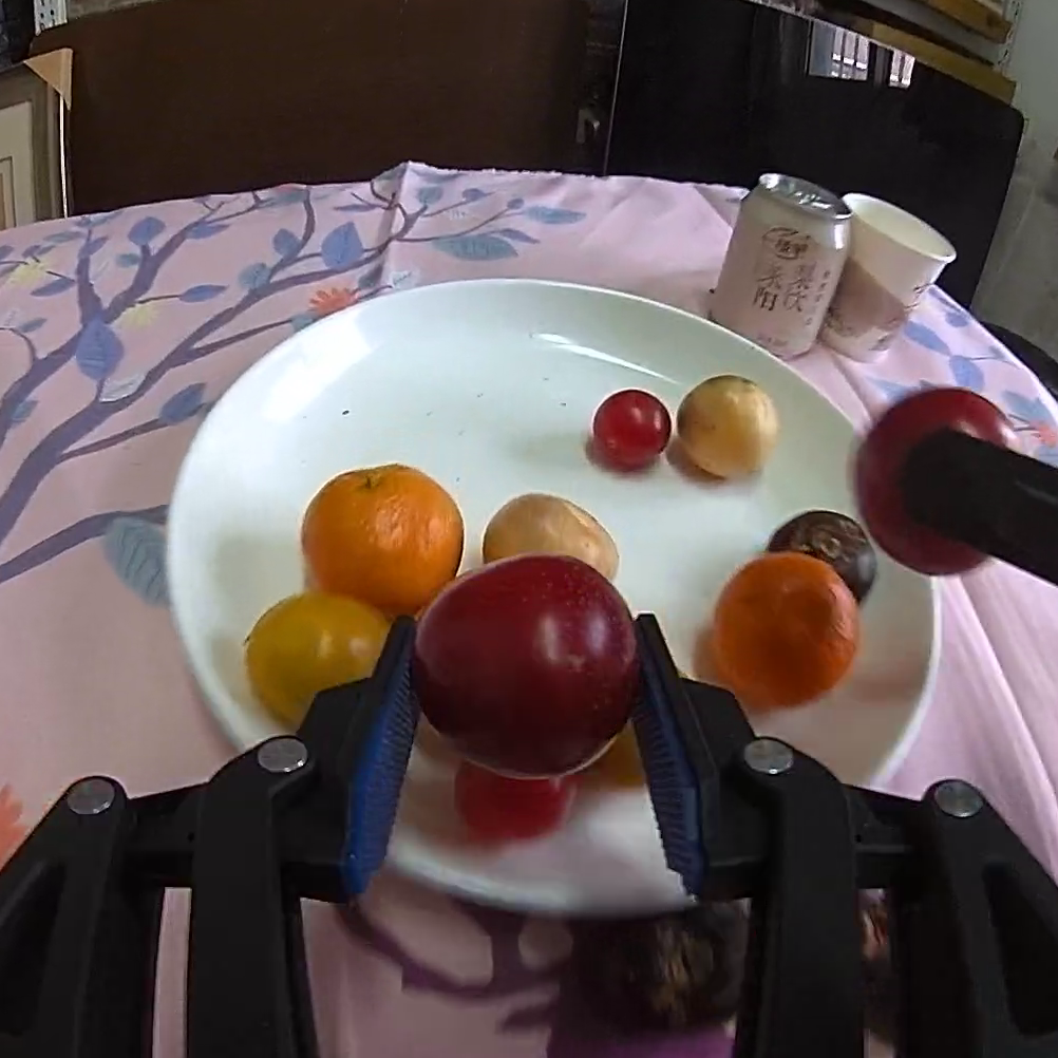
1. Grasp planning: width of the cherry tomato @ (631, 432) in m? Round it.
The cherry tomato @ (631, 432) measures 0.03 m across.
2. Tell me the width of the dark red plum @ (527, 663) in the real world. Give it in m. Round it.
The real width of the dark red plum @ (527, 663) is roughly 0.04 m.
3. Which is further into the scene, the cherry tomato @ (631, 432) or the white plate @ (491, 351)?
Measured from the camera, the farther of the cherry tomato @ (631, 432) and the white plate @ (491, 351) is the white plate.
